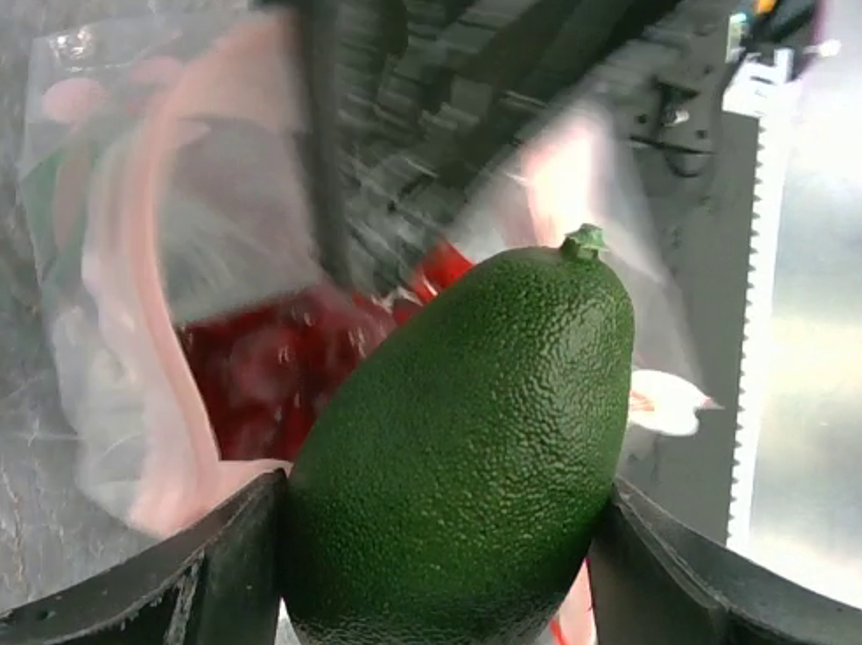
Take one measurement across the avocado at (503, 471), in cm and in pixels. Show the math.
True size ≈ 5.3 cm
Opposite edges: (330, 400), (600, 511)
Apparent size = √((600 - 330)² + (511 - 400)²) = 292 px
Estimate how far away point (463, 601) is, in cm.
11.5
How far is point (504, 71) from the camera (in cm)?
7.9
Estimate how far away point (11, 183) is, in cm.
32.2
